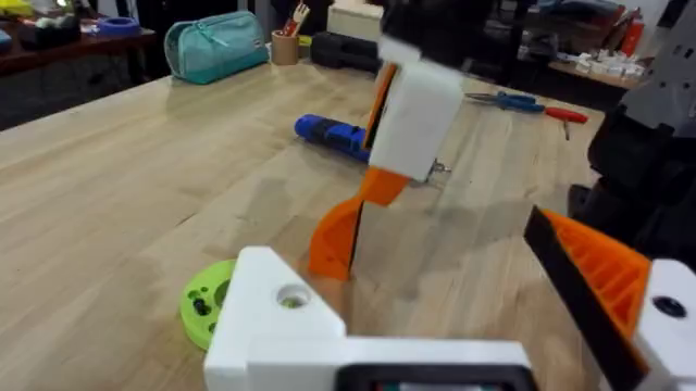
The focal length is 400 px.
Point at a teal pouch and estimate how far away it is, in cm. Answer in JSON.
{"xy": [213, 46], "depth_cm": 72.3}
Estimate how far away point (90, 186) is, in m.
0.45
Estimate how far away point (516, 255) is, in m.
0.44
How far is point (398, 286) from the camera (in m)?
0.38
